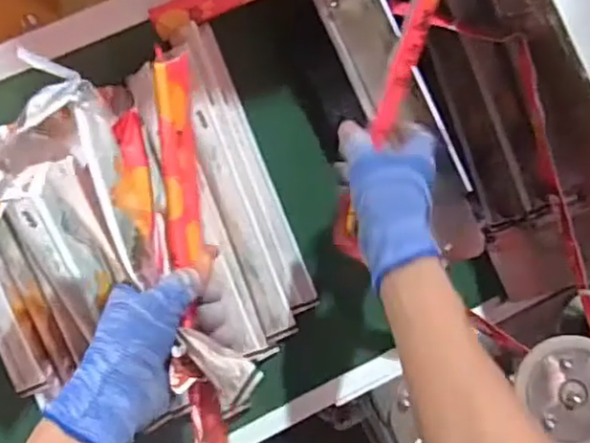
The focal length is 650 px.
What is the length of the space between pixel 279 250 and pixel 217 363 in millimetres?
212

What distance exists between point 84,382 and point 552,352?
1.134 ft

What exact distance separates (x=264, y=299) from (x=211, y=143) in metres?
0.15

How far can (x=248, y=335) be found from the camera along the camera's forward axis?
58.7 cm

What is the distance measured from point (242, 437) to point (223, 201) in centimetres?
22.0

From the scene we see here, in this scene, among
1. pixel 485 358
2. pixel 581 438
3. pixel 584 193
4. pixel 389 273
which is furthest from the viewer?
pixel 584 193

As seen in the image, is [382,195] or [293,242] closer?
[382,195]

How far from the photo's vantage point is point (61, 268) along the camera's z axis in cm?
57.9

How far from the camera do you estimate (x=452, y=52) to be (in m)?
0.58

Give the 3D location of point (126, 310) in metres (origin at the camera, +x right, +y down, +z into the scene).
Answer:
(-0.100, 0.053, 0.400)

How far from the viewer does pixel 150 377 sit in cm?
39.8

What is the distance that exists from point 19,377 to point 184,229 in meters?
0.25

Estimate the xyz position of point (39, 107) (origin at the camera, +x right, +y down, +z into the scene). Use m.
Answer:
(-0.155, -0.069, 0.417)

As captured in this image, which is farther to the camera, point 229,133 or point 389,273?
point 229,133

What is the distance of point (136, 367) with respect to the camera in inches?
15.31

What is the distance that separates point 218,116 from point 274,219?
10.6cm

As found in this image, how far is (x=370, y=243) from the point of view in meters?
0.43

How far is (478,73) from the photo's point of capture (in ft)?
1.88

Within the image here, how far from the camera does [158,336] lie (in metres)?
0.40

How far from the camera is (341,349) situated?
61.3cm

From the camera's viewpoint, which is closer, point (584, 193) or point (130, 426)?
point (130, 426)

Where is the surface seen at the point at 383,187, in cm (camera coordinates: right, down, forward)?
(5.9, -2.3, 42.9)

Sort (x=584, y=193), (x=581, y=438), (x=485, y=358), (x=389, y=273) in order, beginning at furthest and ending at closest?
1. (x=584, y=193)
2. (x=581, y=438)
3. (x=389, y=273)
4. (x=485, y=358)
